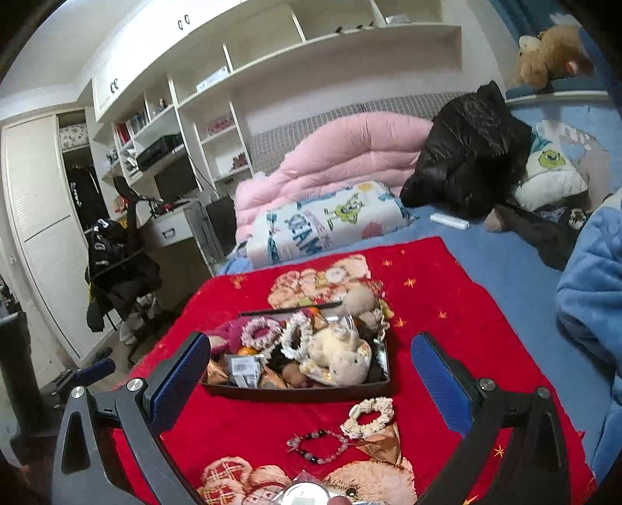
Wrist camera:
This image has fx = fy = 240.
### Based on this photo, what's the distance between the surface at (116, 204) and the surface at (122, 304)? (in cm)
approx 147.0 cm

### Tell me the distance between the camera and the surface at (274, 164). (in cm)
133.8 cm from the camera.

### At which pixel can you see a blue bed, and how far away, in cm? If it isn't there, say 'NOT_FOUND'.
(505, 264), 46.3 cm

